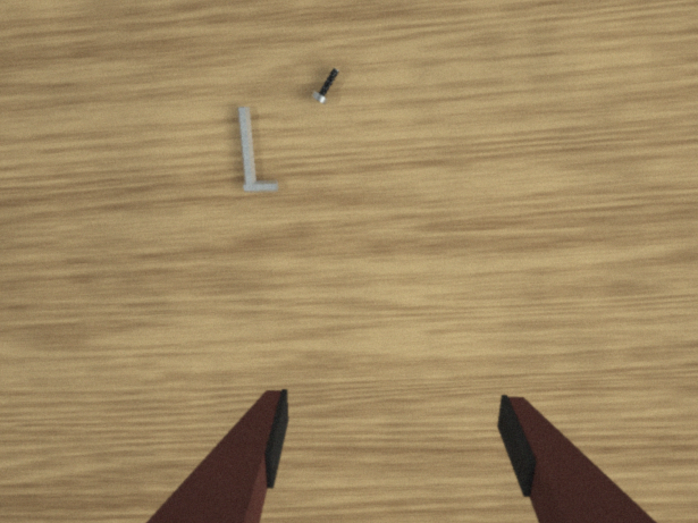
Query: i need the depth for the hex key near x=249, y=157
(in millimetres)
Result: 335 millimetres
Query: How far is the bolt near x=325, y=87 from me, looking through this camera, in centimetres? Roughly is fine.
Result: 32 centimetres
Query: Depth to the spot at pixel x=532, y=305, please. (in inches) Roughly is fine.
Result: 14 inches
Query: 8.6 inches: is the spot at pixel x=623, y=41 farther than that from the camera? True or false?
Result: true
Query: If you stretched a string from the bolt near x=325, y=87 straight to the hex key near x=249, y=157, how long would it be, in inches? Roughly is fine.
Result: 3 inches
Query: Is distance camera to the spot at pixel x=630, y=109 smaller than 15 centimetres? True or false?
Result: false
